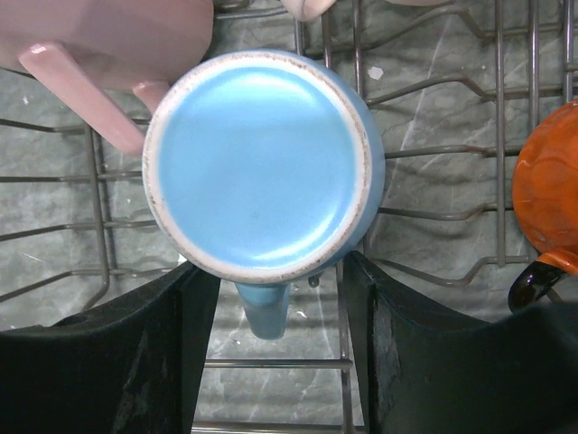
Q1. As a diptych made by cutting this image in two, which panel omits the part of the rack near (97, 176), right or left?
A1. Right

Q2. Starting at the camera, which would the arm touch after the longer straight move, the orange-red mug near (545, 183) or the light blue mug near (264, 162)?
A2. The orange-red mug

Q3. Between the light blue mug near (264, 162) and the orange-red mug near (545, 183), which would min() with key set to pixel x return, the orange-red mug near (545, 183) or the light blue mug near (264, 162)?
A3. The light blue mug

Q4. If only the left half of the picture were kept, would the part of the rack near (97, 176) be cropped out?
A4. No

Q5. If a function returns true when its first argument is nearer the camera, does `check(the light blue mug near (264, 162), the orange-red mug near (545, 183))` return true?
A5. Yes

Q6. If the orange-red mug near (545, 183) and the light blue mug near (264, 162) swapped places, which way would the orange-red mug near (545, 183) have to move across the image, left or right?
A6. Left

